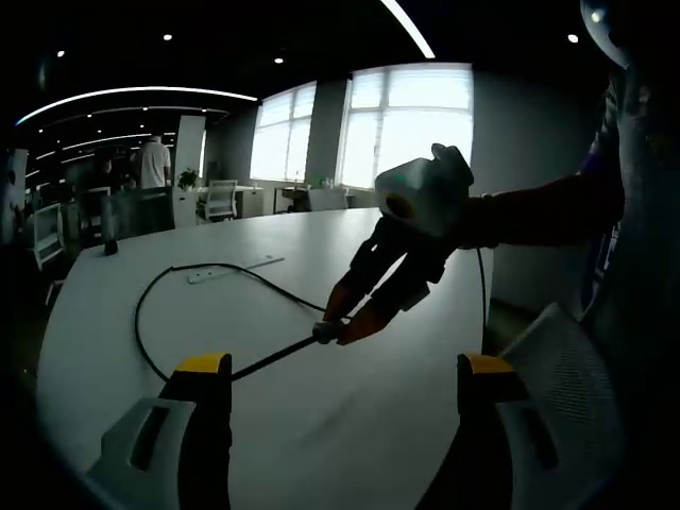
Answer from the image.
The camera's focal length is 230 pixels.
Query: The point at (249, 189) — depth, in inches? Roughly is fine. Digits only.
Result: 133
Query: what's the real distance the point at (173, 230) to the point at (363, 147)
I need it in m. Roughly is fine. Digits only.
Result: 2.64
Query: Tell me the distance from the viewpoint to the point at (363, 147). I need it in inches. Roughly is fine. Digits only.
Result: 111
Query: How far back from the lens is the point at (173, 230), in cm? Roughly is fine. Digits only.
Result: 82
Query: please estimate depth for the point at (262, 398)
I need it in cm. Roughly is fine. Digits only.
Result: 22
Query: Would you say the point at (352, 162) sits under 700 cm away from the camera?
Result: Yep.
